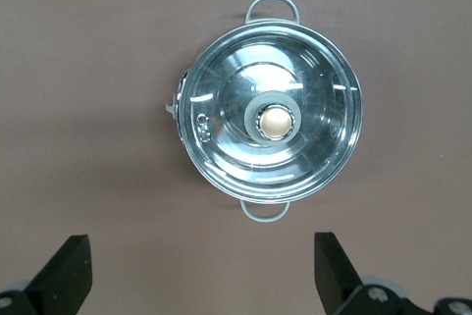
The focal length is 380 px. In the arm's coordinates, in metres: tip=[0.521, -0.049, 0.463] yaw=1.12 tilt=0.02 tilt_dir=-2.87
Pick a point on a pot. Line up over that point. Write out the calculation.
Pot: at (272, 122)
Going straight down, the gripper lands at: (221, 115)
Gap right in the image: about 0.062 m
Gap up in the image: about 0.005 m
Image right, in the arm's axes = (cos(yaw), sin(yaw)) = (cos(1.12), sin(1.12)) = (0.436, 0.900)
Image up, in the arm's axes = (-sin(yaw), cos(yaw)) = (-0.900, 0.436)
Move = gap right * image right + gap up * image up = 0.062 * (0.436, 0.900) + 0.005 * (-0.900, 0.436) = (0.023, 0.058) m
Goal = tip + move = (0.521, -0.049) + (0.023, 0.058) = (0.544, 0.009) m
Length of the move = sqrt(0.023^2 + 0.058^2) = 0.062 m
Lined up before the move (within 0.02 m)? 0.062 >= 0.02, so no
